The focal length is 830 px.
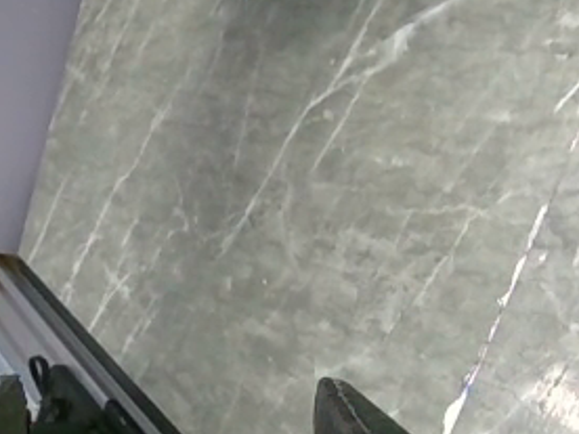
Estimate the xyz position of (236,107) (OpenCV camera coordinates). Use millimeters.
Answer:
(-34, -67, 520)

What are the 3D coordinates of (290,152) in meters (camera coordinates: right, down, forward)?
(-0.001, -0.036, 0.473)

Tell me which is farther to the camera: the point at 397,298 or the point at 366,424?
the point at 397,298

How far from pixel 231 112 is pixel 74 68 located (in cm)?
25.0

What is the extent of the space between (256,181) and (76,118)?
26.8cm

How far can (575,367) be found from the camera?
0.323 meters

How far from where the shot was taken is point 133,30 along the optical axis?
63.8 centimetres

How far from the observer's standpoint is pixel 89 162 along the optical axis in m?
0.666

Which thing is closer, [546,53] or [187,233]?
[546,53]

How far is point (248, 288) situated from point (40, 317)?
11.10 inches

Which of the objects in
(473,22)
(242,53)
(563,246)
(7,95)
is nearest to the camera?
(563,246)

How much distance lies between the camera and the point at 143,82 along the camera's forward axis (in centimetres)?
61.4

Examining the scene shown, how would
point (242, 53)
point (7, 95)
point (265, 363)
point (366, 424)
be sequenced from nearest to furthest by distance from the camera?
point (366, 424), point (265, 363), point (242, 53), point (7, 95)

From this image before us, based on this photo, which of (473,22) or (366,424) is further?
(473,22)

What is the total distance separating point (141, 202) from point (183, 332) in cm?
11.4

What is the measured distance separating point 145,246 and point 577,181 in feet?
1.062

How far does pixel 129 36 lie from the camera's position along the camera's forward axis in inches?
25.32

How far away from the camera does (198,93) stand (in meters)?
0.555

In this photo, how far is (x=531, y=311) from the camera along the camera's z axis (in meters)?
0.341

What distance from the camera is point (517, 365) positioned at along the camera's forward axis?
342 millimetres

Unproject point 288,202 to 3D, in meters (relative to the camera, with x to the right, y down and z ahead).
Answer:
(-0.002, -0.008, 0.468)

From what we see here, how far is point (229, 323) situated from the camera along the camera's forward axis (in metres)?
0.490

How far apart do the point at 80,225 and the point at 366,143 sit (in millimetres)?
315
